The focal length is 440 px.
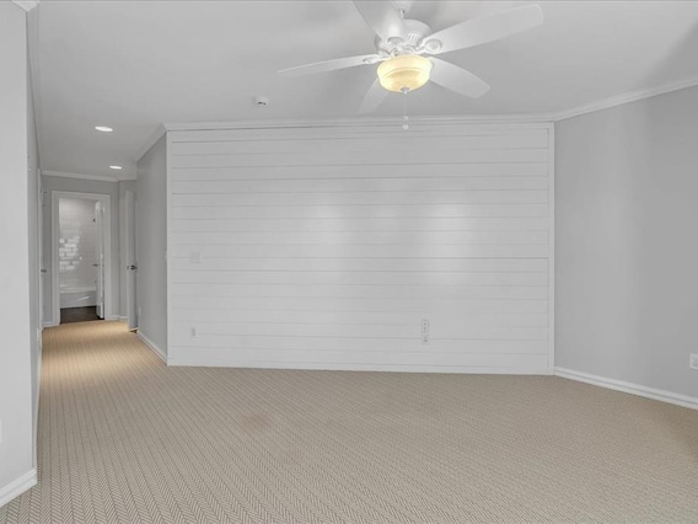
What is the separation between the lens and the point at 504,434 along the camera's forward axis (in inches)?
116

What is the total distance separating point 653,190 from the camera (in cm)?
363

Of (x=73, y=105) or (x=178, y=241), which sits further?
(x=178, y=241)

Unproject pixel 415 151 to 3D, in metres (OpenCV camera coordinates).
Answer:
(0.69, -1.13, 4.50)

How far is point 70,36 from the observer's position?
2814mm

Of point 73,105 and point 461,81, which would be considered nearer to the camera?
point 461,81

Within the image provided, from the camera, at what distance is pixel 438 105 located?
13.3 ft

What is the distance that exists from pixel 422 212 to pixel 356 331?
55.5 inches

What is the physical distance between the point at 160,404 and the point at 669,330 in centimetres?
422

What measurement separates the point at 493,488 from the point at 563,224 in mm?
2824

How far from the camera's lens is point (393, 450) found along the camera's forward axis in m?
2.75

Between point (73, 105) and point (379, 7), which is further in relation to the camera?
point (73, 105)

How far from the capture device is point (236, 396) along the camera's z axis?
3827 mm

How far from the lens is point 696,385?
3.38 m

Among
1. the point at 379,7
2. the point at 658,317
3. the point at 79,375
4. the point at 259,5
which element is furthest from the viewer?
the point at 79,375

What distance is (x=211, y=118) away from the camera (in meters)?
4.59

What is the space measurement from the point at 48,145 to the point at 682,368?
7232mm

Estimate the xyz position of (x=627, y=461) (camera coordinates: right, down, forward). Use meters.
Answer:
(1.64, 1.18, 2.55)

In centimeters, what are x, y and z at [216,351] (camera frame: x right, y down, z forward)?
(-142, 96, 483)

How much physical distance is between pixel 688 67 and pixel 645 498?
2.97m

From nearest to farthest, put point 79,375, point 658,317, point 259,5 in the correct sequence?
point 259,5
point 658,317
point 79,375

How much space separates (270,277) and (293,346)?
2.52 feet

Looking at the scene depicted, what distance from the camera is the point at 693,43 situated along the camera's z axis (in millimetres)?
2800
